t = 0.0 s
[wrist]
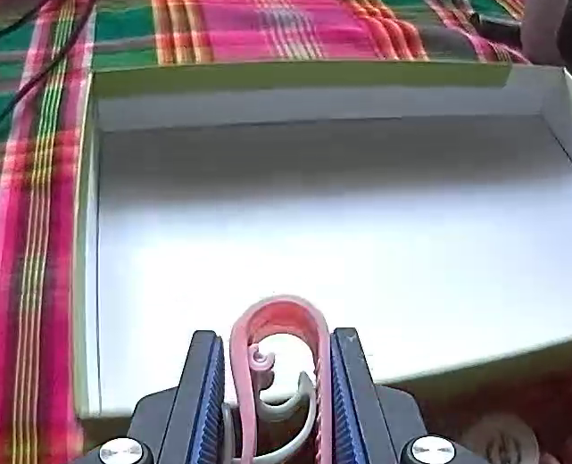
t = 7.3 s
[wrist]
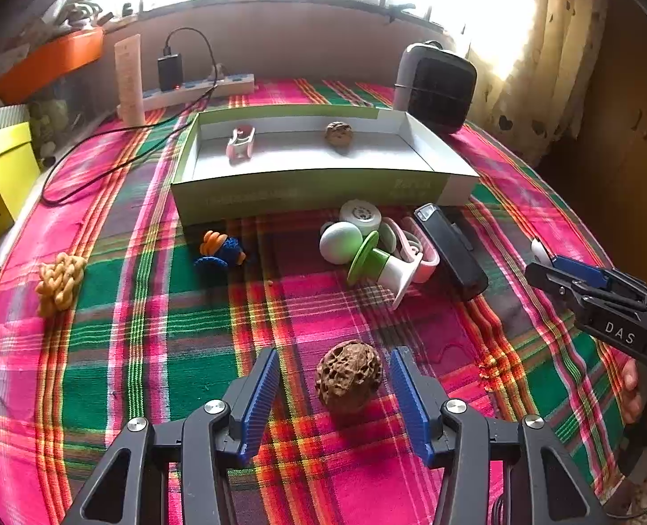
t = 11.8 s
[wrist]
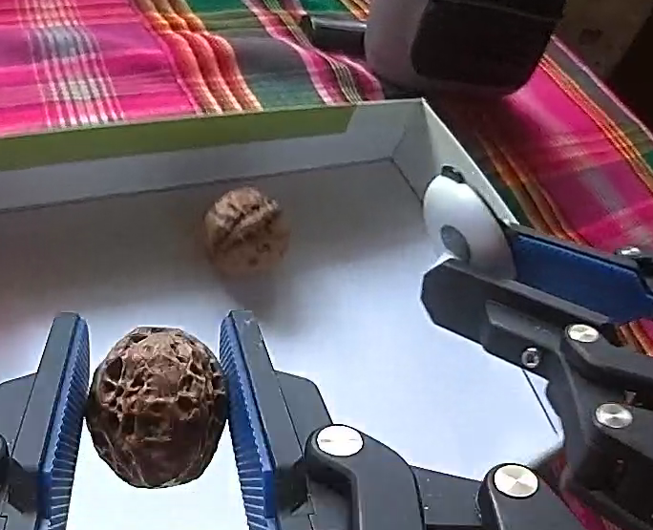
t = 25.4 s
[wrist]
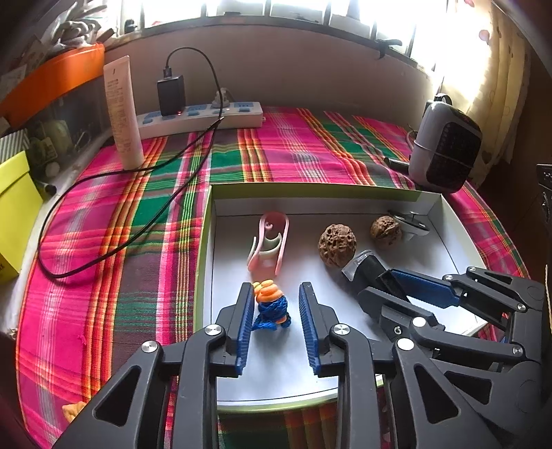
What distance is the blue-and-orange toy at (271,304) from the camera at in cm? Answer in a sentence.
It's roughly 11.6 centimetres from the lens.
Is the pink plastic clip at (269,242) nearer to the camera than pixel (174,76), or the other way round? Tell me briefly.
The pink plastic clip at (269,242), it seems.
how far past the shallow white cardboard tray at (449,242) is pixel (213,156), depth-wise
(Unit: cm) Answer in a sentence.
Pixel (213,156) is 6.7 centimetres farther back.
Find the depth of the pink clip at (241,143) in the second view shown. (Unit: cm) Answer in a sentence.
I'd estimate 22.8 centimetres.
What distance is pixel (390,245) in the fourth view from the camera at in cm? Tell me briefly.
Depth: 16.2 centimetres.
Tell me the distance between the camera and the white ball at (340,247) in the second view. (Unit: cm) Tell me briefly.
About 15.4 centimetres from the camera.
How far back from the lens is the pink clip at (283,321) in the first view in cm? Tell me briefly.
Roughly 12.1 centimetres from the viewpoint.
